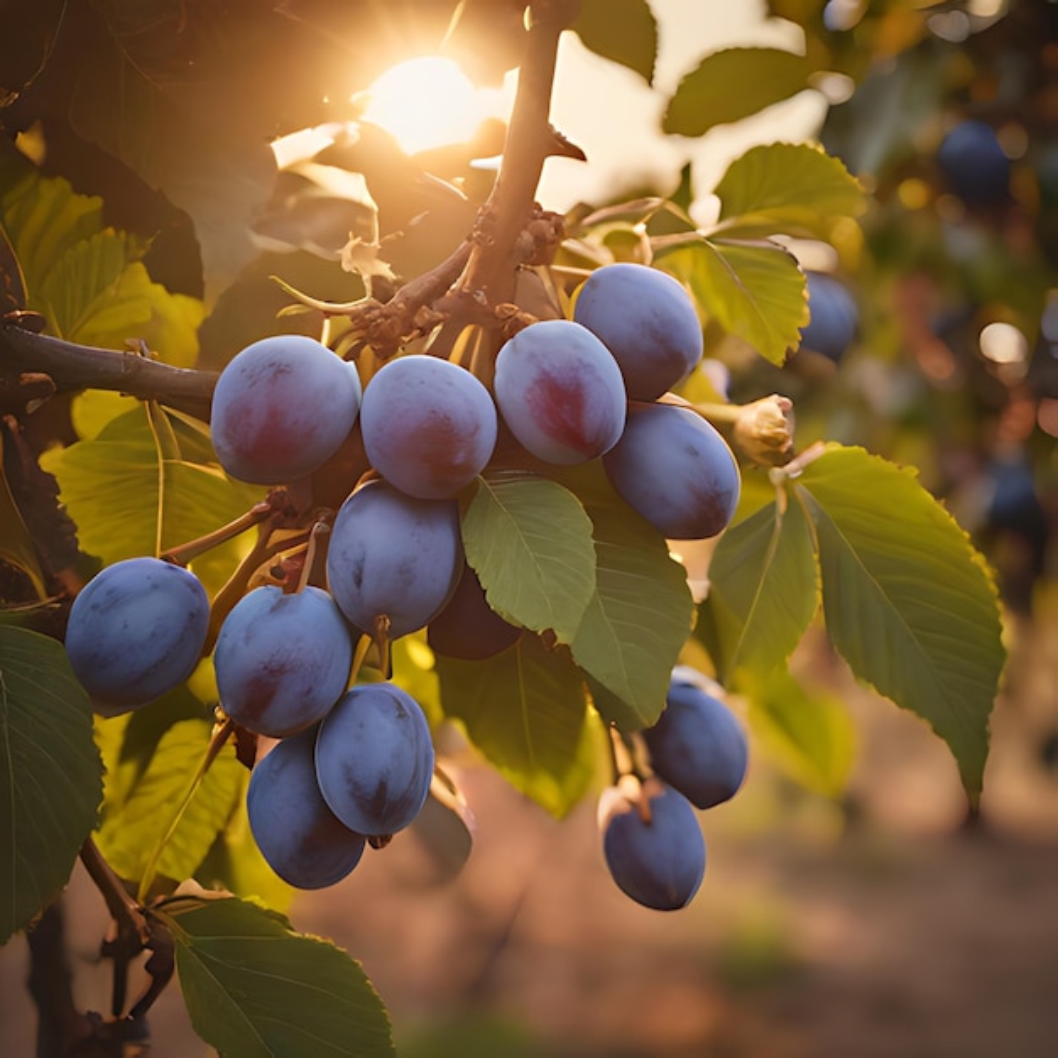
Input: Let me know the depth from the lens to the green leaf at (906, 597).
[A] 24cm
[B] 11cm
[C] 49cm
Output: [C] 49cm
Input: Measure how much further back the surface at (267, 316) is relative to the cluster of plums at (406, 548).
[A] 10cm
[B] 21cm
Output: [A] 10cm
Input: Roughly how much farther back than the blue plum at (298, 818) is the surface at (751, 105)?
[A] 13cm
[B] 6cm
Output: [A] 13cm
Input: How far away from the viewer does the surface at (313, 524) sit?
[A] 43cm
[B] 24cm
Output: [A] 43cm
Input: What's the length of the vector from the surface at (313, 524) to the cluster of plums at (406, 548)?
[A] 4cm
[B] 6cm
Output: [A] 4cm
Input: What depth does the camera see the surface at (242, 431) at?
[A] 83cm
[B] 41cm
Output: [B] 41cm
